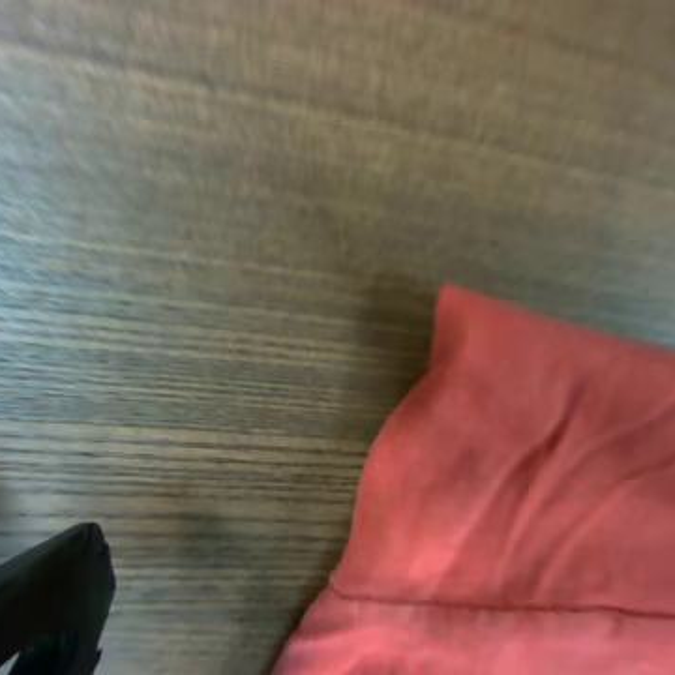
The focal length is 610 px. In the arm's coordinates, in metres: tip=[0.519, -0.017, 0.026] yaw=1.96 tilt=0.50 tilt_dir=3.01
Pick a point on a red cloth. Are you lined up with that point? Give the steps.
Red cloth: at (578, 441)
Going straight down, the gripper lands at: (359, 491)
Gap right in the image ≈ 0.052 m
Gap up in the image ≈ 0.009 m
Image right, in the arm's axes = (cos(yaw), sin(yaw)) = (cos(1.96), sin(1.96)) = (-0.379, 0.925)
Image up, in the arm's axes = (-sin(yaw), cos(yaw)) = (-0.925, -0.379)
Move = gap right * image right + gap up * image up = 0.052 * (-0.379, 0.925) + 0.009 * (-0.925, -0.379) = (-0.028, 0.045) m
Goal = tip + move = (0.519, -0.017) + (-0.028, 0.045) = (0.491, 0.028) m
Distance to move = sqrt((-0.028)^2 + 0.045^2) = 0.053 m
Lined up (within 0.02 m)? 0.053 >= 0.02, so no
